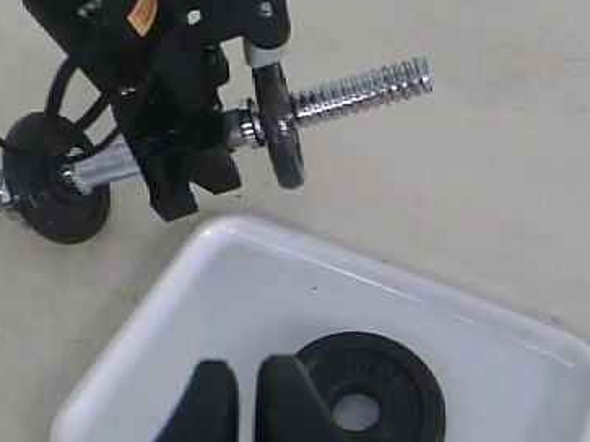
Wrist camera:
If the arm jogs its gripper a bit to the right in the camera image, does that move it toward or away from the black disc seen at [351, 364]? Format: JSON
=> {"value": "toward"}
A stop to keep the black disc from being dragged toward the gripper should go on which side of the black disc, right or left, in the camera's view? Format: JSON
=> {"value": "left"}
